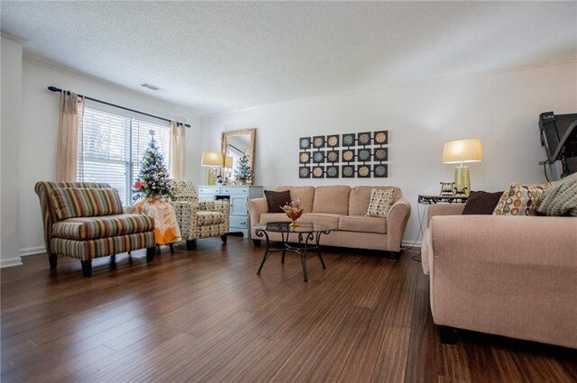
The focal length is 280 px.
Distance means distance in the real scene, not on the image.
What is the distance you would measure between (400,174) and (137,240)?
3.65 metres

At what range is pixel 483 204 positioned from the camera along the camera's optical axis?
208 cm

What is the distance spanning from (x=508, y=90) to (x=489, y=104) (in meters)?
0.26

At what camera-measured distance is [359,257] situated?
3.48 metres

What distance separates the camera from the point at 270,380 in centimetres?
115

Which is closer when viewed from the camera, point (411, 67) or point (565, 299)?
point (565, 299)

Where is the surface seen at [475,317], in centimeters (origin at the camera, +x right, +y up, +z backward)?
(95, -64, -140)

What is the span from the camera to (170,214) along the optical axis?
3.61 m

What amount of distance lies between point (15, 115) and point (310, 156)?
3.85 meters

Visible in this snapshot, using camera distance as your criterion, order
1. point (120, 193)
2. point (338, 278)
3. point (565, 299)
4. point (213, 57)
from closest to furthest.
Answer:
point (565, 299), point (338, 278), point (213, 57), point (120, 193)

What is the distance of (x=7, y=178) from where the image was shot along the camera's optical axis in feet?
9.68

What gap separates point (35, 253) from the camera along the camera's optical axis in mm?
3484

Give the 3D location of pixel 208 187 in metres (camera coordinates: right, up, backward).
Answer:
(-1.55, 0.07, -5.38)

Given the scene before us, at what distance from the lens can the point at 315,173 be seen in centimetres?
486

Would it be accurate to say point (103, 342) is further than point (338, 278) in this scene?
No

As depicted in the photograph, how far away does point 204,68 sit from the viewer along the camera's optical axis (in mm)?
3680

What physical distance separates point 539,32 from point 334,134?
266cm

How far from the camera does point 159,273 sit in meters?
2.70

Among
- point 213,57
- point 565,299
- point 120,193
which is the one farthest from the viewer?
point 120,193

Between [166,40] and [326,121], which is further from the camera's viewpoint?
[326,121]

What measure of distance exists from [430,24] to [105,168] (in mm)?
4649

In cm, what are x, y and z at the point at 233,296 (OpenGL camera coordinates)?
(-42, -79, -209)

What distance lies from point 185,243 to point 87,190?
1.59m
